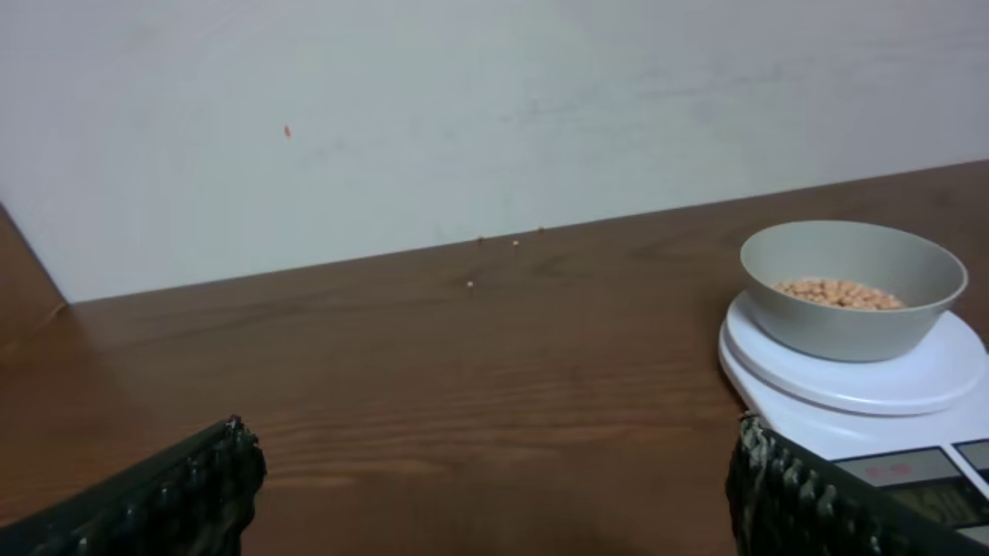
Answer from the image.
(1) What's the sideways correction so the jaws line up with the scale @ <887, 416>?
[1] left: 21.8 centimetres
[2] right: 21.8 centimetres
Solution: 2
(2) Operator check: the bowl @ <873, 255> left or right of TCP?
[1] right
[2] left
Solution: 1
(3) Report the distance the scale @ <887, 416> lies ahead of the fingertips along the gripper's heading.
[1] 14.6 centimetres
[2] 8.0 centimetres
Solution: 1
